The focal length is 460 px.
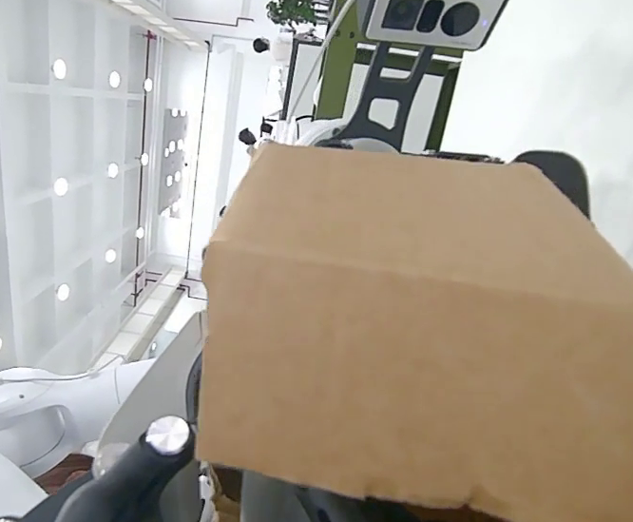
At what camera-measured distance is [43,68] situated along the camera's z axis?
15.185ft

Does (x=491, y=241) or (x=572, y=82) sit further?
(x=572, y=82)

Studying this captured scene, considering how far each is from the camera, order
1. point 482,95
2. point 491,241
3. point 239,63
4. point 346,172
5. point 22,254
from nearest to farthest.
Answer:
point 491,241
point 346,172
point 482,95
point 22,254
point 239,63

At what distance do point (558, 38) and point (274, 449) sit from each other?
0.465 meters

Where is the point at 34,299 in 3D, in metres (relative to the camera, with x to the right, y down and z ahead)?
(-3.277, 0.425, 4.788)

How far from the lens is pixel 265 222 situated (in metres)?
0.090

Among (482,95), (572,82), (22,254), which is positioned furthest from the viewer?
(22,254)

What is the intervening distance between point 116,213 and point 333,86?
20.053 ft

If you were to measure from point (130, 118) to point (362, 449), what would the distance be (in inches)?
284.67

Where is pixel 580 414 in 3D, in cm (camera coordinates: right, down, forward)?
(3.8, 2.2, 6.7)

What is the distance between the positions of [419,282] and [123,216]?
6985 millimetres

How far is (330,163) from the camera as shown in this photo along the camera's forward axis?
0.119 meters

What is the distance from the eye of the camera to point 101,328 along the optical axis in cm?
588.5

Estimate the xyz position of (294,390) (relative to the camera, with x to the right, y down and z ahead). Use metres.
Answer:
(-0.004, 0.020, 0.068)

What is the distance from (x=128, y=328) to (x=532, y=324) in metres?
6.699

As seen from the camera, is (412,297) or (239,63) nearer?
(412,297)

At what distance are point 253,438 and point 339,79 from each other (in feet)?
3.087

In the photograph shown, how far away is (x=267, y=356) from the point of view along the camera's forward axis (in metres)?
0.070

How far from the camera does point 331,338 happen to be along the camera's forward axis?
0.239ft

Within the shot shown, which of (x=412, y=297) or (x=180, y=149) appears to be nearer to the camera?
(x=412, y=297)

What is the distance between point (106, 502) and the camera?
65mm

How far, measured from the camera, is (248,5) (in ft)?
20.352

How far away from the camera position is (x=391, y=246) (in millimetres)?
87
